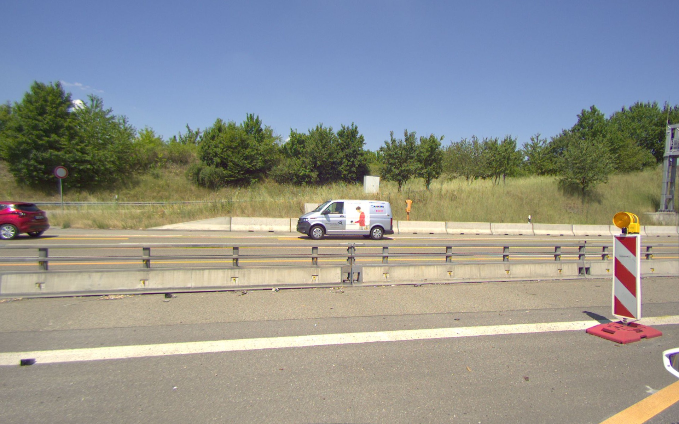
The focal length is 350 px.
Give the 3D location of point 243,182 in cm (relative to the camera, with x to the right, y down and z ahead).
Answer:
(-1106, -346, 3909)

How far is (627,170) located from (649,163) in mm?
5675

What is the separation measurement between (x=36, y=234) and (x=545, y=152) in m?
48.1

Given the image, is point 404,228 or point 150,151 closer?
point 404,228

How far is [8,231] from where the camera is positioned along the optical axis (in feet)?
43.7

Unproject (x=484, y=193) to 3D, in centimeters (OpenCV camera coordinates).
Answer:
(1275, -185, 3117)

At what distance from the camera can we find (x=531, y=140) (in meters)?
43.7

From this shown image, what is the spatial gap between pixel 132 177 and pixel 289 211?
20992mm

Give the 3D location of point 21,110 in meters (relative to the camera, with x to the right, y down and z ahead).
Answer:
(-28.08, -8.79, 30.52)

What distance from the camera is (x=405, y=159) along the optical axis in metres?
30.6

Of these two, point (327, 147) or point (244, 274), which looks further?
point (327, 147)

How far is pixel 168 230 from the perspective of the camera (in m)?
19.2

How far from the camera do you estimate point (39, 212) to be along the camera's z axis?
13615 millimetres

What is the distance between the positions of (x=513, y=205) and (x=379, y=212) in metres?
17.9

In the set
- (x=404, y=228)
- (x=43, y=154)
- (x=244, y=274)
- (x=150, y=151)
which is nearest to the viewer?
(x=244, y=274)

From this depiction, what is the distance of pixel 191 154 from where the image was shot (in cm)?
4093

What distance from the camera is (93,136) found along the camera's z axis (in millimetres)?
36257

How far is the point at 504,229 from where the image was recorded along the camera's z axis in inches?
975

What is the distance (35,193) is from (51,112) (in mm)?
7179

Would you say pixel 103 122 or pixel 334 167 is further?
pixel 334 167

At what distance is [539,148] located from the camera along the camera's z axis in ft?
140

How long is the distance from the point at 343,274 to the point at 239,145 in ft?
115

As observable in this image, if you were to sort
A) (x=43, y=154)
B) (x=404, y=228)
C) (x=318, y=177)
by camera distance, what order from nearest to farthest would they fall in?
(x=404, y=228) → (x=43, y=154) → (x=318, y=177)
